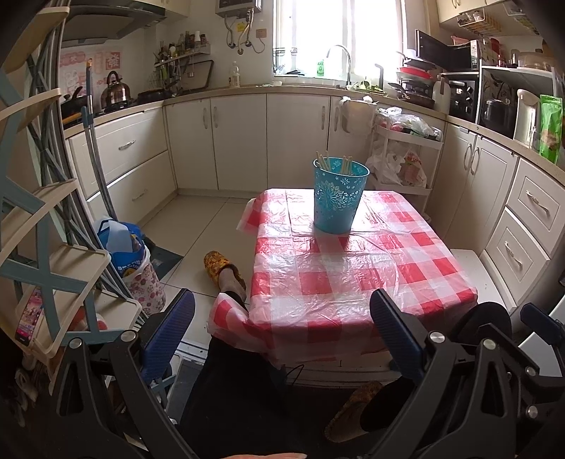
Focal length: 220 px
Determine whether point (344, 173) is positioned farther from the camera than point (255, 92). Answer yes or no.
No.
Range to point (371, 319)? Reply in plain English.
It's roughly 32.1 cm from the lens.
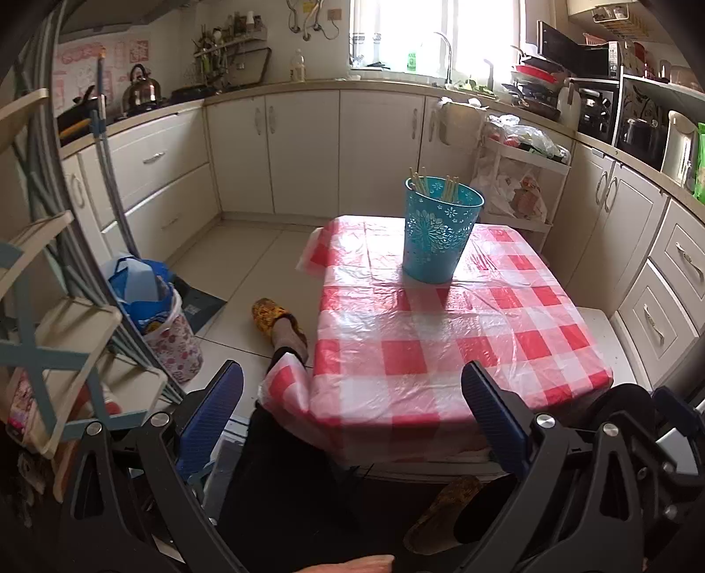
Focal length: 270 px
Determine whether point (548, 129) is positioned farther from the camera than point (252, 91). Answer yes or no.
No.
Range to point (378, 384)? Reply in plain English.
It's roughly 31.2 cm from the lens.
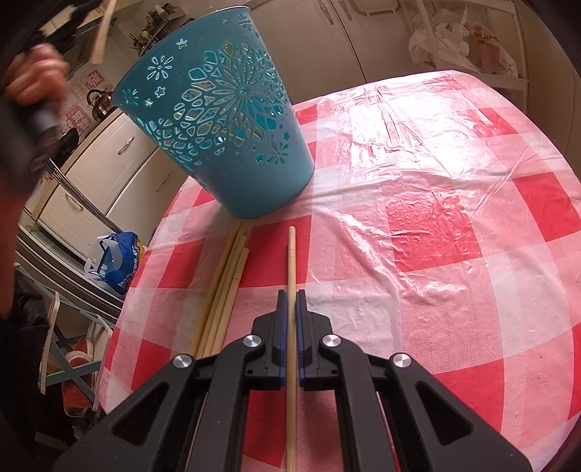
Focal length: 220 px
Determine whether point (243, 405) is positioned farther from the camera than point (233, 304). Answer yes or no.
No.
Range to point (401, 204)? Reply in plain English.
It's roughly 13.8 cm from the lens.
